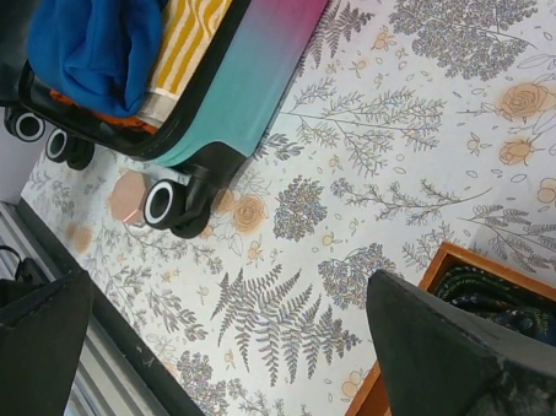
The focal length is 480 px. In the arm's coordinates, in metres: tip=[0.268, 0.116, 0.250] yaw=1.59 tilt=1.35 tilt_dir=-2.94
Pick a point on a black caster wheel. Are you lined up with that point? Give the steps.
Black caster wheel: pixel (165, 204)
Where the gripper would land if lowered straight down: (461, 356)
Gap right in the image ≈ -0.249 m
Gap up in the image ≈ 0.170 m
Image right, in the arm's axes = (cos(yaw), sin(yaw)) = (cos(1.59), sin(1.59)) = (-0.019, 1.000)
Image up, in the arm's axes = (-sin(yaw), cos(yaw)) = (-1.000, -0.019)
Move = gap right × image right + gap up × image up = -0.249 × (-0.019, 1.000) + 0.170 × (-1.000, -0.019) = (-0.165, -0.252) m
Goal = tip + move = (0.268, 0.116) + (-0.165, -0.252) = (0.103, -0.136) m
Length of the move = √((-0.165)² + (-0.252)²) = 0.301 m
Lined up (within 0.02 m)? 0.301 ≥ 0.02, so no
